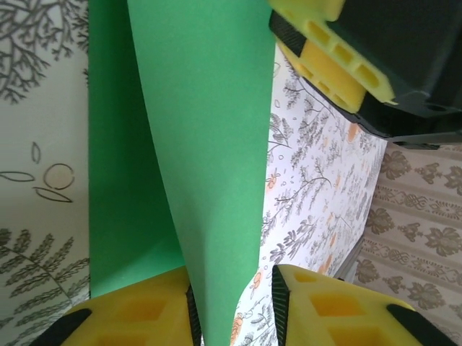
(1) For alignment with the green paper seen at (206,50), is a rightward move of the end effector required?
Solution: no
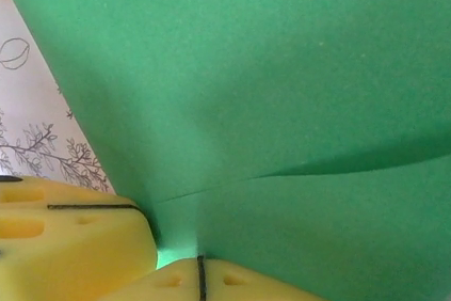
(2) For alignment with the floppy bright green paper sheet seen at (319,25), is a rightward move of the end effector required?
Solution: yes
